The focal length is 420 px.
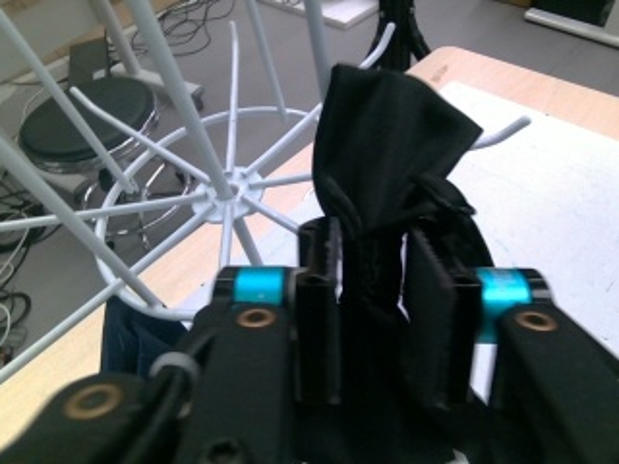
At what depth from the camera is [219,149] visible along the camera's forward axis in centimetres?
153.6

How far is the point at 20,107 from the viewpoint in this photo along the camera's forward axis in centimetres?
192.5

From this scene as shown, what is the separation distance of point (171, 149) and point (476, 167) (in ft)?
4.416

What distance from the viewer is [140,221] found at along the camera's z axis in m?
1.250

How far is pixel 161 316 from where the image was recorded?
126mm

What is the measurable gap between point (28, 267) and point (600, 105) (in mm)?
1475

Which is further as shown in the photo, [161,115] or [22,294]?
[161,115]

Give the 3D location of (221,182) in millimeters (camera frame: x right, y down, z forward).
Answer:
(-31, -17, 148)

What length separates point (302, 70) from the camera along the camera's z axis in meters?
1.791

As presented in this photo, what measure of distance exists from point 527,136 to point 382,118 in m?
0.422

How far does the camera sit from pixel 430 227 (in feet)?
0.307

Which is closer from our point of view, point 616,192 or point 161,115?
point 616,192

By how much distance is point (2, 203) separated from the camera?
57.27 inches

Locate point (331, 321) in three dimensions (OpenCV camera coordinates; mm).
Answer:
(4, 17, 77)

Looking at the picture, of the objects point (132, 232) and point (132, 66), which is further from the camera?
point (132, 66)

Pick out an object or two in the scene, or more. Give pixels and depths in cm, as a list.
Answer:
- cloth (387, 145): 9.3 cm

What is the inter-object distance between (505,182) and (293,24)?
6.392ft

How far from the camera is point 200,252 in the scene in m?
0.429
